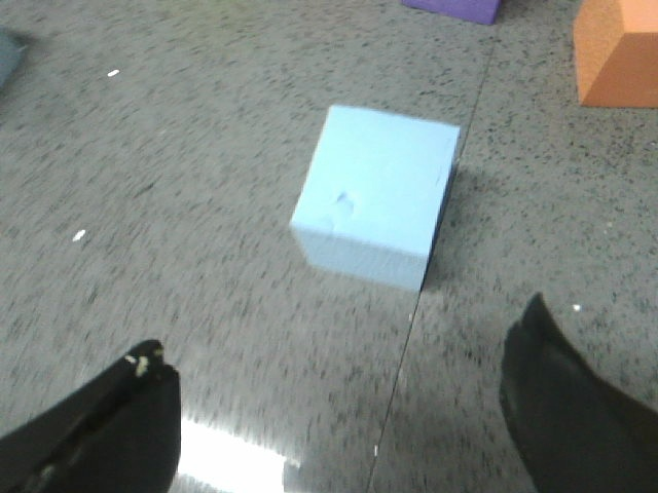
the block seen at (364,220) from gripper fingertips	10 cm
